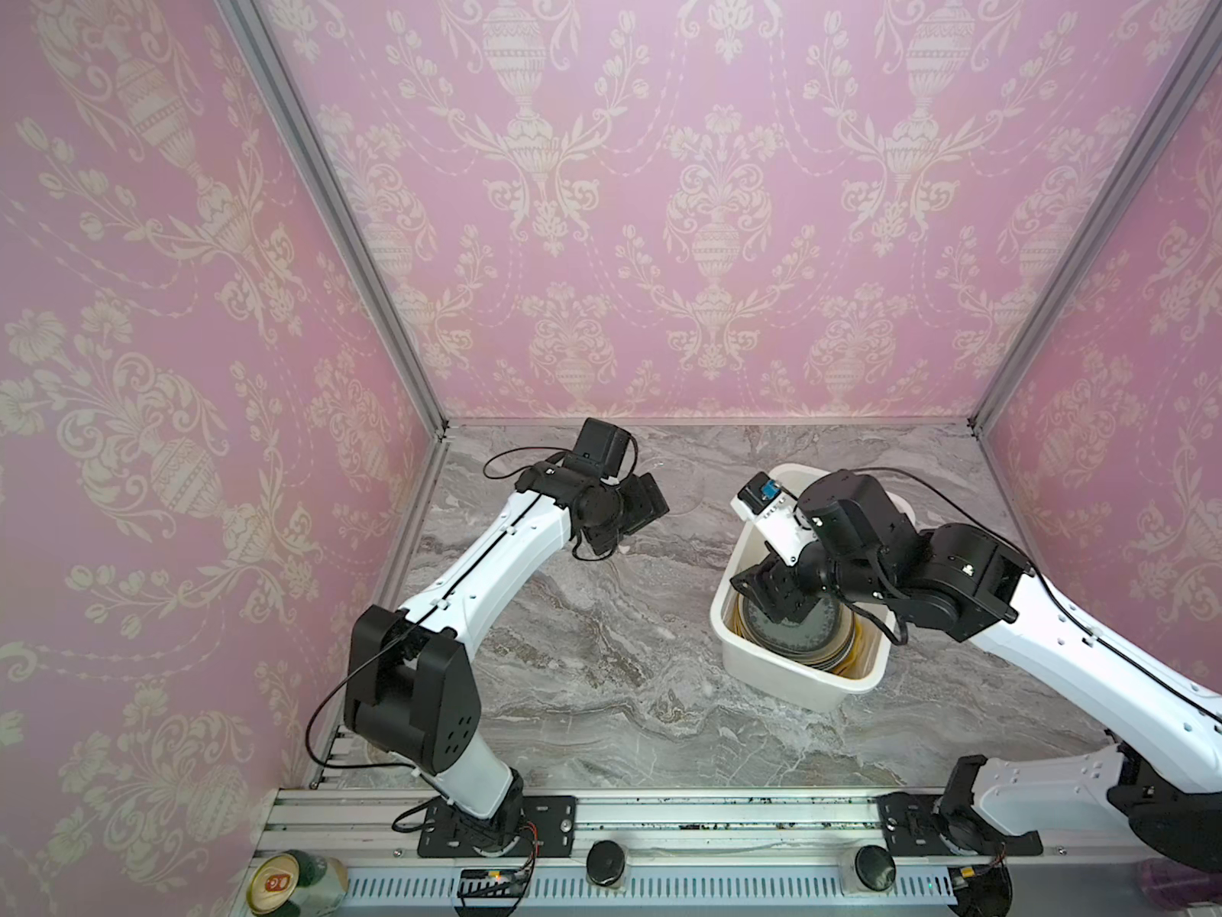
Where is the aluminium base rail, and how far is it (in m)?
(825, 840), 0.750 m
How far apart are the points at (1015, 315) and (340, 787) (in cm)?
135.7
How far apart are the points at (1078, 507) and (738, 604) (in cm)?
62.5
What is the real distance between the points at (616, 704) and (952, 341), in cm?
91.1
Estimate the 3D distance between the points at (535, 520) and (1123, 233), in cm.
100.5
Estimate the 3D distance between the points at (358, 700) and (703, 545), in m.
0.656
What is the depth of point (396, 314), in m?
1.057
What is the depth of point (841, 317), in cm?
106.9
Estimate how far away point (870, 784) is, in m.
0.791
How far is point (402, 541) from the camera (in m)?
1.103
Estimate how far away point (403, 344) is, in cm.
108.7
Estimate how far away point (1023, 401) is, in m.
1.145
